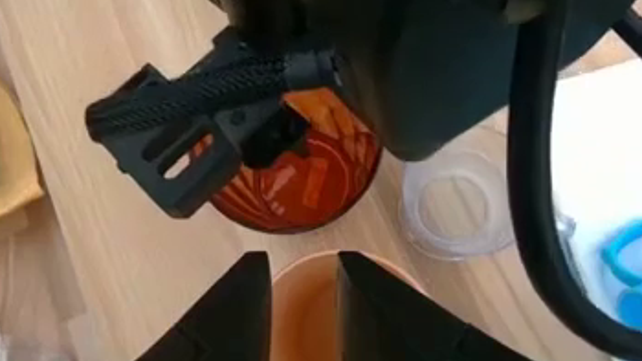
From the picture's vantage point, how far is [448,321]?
79mm

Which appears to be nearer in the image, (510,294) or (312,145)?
(312,145)

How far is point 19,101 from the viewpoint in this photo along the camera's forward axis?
43.5cm

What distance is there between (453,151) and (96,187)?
24.5 centimetres

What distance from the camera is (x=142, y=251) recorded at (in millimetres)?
377

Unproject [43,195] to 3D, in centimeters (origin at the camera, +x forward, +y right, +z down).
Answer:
(43.2, -21.3, 1.1)

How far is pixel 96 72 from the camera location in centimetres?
40.4

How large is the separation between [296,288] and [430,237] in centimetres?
18.1

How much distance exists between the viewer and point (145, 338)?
0.367m

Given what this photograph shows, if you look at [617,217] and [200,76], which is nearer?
[200,76]

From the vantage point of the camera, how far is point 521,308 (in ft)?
1.301

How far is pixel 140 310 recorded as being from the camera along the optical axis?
1.214 feet

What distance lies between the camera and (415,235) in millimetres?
405

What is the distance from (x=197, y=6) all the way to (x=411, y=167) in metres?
0.187

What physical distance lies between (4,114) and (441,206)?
329mm

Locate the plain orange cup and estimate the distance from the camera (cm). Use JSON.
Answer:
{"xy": [314, 343], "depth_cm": 24.3}

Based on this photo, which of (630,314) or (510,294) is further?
(510,294)

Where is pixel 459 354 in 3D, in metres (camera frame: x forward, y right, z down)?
(0.070, 0.016, 0.020)
